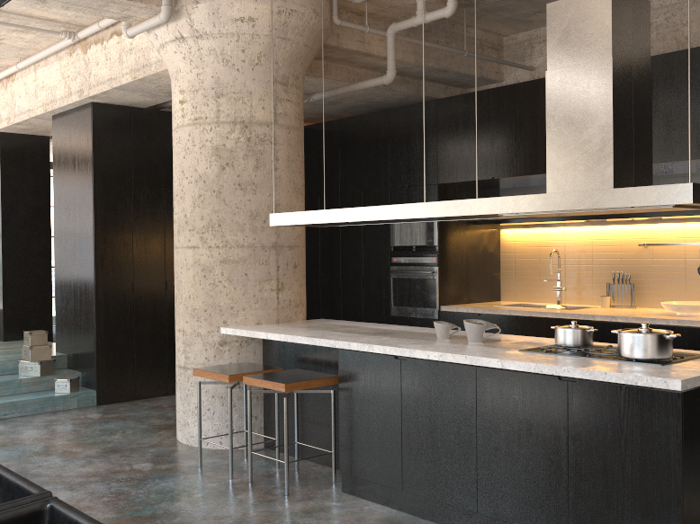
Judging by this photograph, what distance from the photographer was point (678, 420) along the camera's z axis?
3377 mm

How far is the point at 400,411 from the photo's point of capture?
4.58 m

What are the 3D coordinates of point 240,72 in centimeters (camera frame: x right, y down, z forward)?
(-83, -145, 606)

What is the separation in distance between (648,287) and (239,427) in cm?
399

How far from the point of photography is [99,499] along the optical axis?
4.88 m

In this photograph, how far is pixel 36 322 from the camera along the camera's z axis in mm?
9964

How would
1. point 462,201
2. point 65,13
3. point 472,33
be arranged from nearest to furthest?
point 462,201, point 65,13, point 472,33

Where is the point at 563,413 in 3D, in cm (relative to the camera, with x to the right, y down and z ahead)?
(101, 72, 379)

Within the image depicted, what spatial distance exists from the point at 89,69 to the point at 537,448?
5.70 meters

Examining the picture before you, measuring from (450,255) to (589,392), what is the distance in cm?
449

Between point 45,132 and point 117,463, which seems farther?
point 45,132

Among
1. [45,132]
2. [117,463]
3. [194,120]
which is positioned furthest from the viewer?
[45,132]

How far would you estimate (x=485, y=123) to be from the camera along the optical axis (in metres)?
7.54

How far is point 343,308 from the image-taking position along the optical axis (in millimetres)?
9070

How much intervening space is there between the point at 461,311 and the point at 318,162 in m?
2.67

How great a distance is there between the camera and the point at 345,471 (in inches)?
195

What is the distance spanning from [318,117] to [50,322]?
4275 millimetres

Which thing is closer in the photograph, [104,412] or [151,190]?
[104,412]

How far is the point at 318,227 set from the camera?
9359 millimetres

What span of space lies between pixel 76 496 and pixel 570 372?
10.3ft

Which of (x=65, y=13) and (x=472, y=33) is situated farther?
(x=472, y=33)

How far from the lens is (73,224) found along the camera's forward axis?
822 centimetres

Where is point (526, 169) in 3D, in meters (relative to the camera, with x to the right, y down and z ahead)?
(1.59, -0.83, 7.20)
